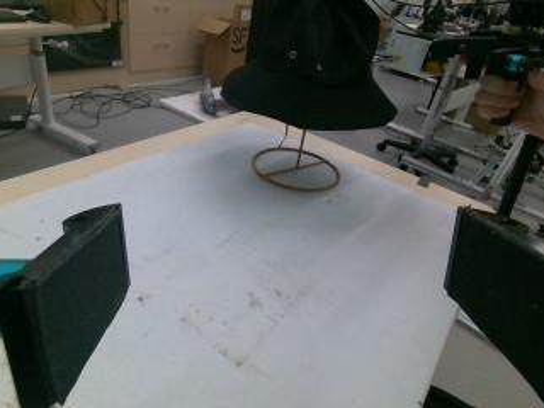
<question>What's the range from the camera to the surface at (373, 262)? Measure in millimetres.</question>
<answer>It's 485 mm away.</answer>
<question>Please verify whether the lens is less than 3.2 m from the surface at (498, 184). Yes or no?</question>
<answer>Yes.</answer>
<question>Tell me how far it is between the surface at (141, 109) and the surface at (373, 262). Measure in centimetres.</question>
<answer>243.1 cm</answer>
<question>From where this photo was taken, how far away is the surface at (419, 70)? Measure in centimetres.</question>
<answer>Close to 455.6 cm.</answer>
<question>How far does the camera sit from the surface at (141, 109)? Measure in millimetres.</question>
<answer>Somewhere near 2549 mm.</answer>
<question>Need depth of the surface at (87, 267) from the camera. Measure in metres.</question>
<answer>0.069 m.</answer>
